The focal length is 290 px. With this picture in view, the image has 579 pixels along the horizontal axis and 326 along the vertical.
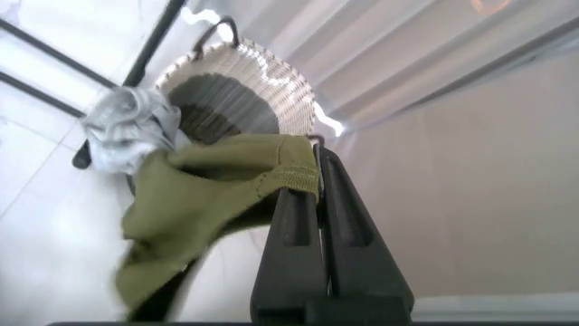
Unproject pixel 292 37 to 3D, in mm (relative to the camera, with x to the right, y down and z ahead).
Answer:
(29, -550, 1273)

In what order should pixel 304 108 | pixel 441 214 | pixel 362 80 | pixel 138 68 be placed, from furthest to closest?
1. pixel 362 80
2. pixel 441 214
3. pixel 304 108
4. pixel 138 68

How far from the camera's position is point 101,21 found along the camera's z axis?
0.973 m

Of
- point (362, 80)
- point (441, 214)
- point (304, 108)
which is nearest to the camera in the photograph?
point (304, 108)

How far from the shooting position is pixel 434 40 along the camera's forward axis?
1151 millimetres

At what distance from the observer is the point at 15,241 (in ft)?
2.180

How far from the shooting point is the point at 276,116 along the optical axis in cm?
94.5

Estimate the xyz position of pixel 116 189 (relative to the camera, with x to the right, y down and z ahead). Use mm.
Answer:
(-489, 75, 837)

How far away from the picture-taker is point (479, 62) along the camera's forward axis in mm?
1188

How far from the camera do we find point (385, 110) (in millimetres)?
1443

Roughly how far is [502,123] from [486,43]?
0.352 m

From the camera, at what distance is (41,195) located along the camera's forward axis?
28.36 inches

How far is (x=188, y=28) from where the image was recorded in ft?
3.969

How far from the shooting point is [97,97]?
35.05 inches

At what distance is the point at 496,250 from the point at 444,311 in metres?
0.234

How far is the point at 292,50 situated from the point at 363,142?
532 millimetres

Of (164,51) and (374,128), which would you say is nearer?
(164,51)

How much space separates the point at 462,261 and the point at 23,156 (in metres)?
1.248

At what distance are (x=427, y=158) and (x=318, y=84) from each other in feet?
2.023

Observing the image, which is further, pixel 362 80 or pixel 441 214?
pixel 362 80

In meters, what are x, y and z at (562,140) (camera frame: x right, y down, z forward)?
(0.837, -0.069, 0.869)

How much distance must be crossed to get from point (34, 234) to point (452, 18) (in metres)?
1.464

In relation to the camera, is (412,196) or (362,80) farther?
(362,80)
